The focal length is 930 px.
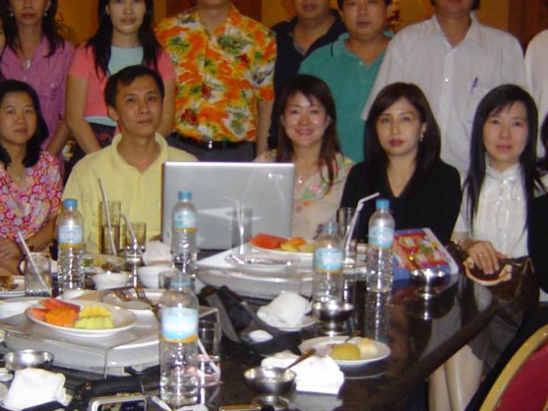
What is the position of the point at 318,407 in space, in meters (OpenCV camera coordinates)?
(0.07, 0.34, 1.56)

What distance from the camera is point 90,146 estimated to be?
3.59m

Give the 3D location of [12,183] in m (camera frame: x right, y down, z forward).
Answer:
(-0.89, -0.08, 3.15)

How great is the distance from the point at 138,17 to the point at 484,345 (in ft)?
6.24

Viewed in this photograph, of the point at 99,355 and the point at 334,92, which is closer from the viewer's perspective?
the point at 99,355

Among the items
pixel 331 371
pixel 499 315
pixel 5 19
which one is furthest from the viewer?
pixel 5 19

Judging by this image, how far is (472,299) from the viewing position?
2.35 metres

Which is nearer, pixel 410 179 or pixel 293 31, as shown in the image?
pixel 410 179

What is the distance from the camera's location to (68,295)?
2.02 metres

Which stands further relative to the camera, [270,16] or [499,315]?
[270,16]

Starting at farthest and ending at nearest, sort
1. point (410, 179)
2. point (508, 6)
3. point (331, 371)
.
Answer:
point (508, 6), point (410, 179), point (331, 371)

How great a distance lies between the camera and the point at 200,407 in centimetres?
151

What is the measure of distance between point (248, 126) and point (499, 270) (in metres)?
1.49

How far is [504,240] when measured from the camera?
3.04 metres

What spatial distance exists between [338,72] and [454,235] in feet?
3.36

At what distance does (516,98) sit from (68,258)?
60.0 inches

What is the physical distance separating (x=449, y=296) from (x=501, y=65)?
1.56 meters

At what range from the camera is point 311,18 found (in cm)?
411

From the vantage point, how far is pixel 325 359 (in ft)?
5.44

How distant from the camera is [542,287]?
9.31 feet

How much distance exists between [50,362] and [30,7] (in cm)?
233

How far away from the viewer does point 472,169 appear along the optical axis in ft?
10.1

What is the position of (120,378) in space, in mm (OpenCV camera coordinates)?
(-274, 308, 1658)
